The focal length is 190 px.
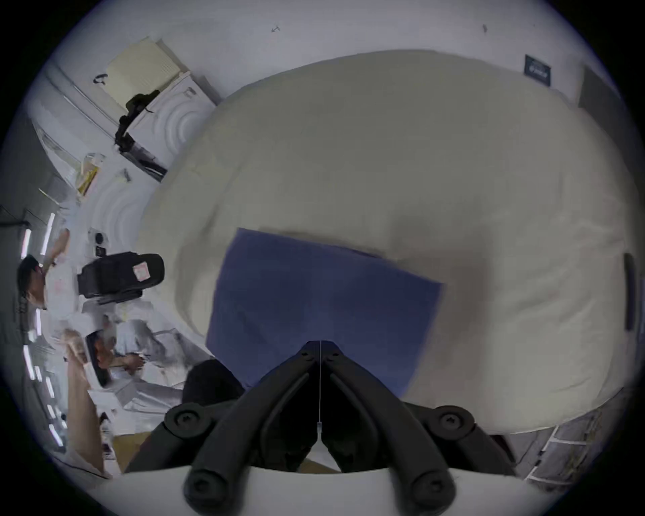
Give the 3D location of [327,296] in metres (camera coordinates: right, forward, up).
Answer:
(0.005, 0.199, -0.040)

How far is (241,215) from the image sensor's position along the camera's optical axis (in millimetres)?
303

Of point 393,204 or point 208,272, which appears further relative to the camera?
point 208,272

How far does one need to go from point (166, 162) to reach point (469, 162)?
123.5cm

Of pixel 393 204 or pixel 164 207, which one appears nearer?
pixel 393 204

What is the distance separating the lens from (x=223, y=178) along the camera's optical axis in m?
0.37

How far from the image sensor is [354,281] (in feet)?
0.63

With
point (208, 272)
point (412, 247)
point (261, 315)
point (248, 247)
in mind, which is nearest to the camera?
point (412, 247)

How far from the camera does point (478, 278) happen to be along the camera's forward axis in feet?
0.51

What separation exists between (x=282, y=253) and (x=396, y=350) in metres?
0.17

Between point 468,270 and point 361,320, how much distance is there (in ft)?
0.41

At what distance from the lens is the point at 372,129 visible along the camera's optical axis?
261 millimetres

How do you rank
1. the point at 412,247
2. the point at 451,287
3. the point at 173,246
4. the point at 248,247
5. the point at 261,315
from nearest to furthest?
the point at 451,287 → the point at 412,247 → the point at 261,315 → the point at 248,247 → the point at 173,246

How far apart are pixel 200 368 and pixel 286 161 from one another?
397 millimetres

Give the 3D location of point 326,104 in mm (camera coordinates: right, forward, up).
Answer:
(8, 336, 343)

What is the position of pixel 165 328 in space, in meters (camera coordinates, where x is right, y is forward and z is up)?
(-1.094, 0.975, -0.483)

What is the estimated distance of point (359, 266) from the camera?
0.20m

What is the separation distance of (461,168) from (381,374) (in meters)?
0.27

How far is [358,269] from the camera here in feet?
0.64

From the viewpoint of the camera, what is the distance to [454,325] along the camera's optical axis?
15.4 centimetres

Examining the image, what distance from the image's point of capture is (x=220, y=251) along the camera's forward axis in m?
0.30

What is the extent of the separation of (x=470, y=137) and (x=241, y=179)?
1.365 ft
